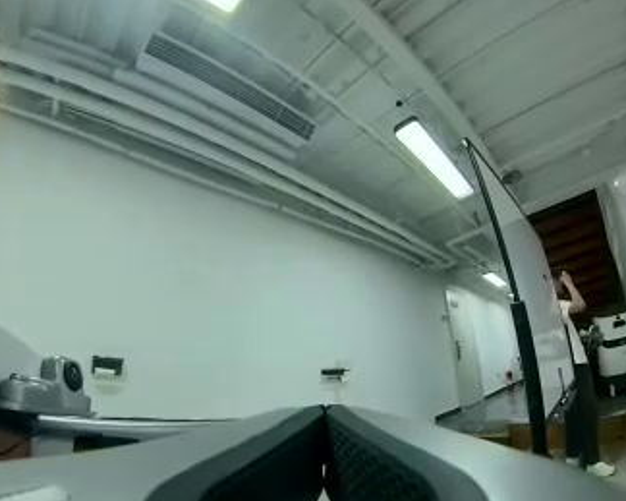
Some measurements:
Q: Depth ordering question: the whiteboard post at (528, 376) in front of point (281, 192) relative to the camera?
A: yep
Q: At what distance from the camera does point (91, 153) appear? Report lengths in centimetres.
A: 172.3 cm
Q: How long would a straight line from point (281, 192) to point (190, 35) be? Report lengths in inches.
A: 57.5 in
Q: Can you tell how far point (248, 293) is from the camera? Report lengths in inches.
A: 83.9 in
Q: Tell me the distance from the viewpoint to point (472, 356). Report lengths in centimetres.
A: 409.2 cm
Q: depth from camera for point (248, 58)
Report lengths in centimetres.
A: 164.6 cm
